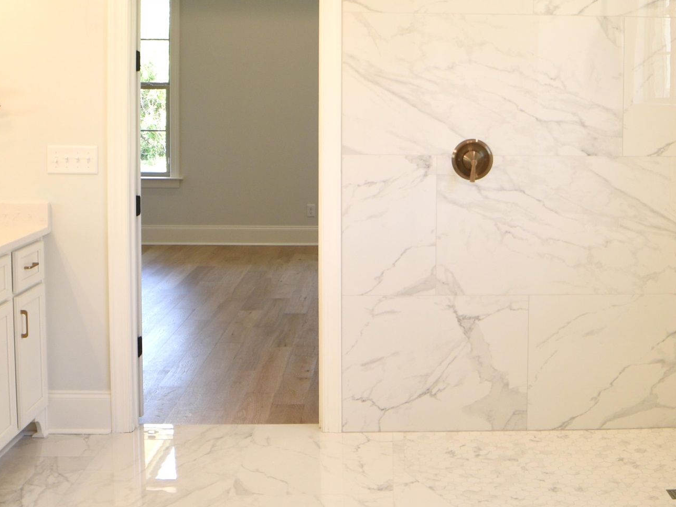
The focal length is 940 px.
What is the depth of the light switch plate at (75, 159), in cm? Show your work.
Endpoints: (47, 159), (97, 159)
Real size ≈ 21.1 cm
Apparent size = 97 − 47 = 50 px
Depth = focal length × real size ÷ apparent size = 940 × 21.1 ÷ 50 = 396.7 cm
